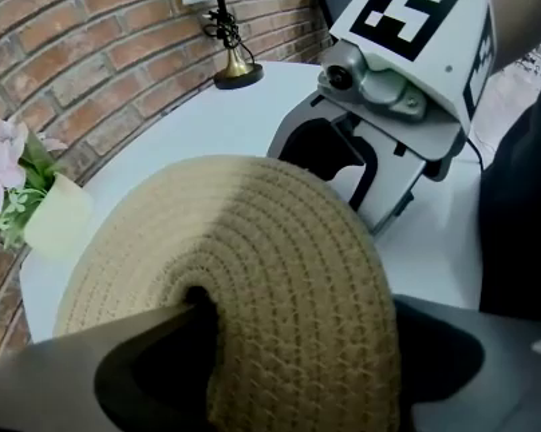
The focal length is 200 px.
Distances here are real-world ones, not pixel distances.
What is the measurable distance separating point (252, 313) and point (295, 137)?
0.419ft

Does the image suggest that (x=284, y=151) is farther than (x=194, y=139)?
No

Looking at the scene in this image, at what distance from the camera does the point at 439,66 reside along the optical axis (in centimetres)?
5.6

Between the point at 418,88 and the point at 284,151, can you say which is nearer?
the point at 418,88

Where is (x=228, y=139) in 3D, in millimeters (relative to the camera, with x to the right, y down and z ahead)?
(-71, -125, 318)

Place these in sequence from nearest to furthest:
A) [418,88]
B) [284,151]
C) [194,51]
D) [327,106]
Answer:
[418,88]
[327,106]
[284,151]
[194,51]

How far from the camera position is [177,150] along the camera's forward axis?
329 mm

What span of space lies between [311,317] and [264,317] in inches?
0.72

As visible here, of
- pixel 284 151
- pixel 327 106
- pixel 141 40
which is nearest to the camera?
pixel 327 106

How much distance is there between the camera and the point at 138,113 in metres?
0.372

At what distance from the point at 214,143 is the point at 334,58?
0.855 ft

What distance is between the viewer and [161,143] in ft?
1.153

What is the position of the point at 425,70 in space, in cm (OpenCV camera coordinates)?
(6.9, -6.5, 6.2)

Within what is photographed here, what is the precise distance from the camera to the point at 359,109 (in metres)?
0.113

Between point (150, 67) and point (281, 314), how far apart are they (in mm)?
515

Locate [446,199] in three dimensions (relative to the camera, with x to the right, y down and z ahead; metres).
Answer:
(0.216, -0.016, 0.197)

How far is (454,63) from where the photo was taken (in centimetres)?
5.1

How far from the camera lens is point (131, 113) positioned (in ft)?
1.181

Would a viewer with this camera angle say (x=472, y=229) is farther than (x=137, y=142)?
No

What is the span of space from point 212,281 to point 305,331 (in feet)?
0.149

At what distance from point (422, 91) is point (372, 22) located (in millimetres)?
48

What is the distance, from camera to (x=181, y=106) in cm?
43.1

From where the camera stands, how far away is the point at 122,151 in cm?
36.7
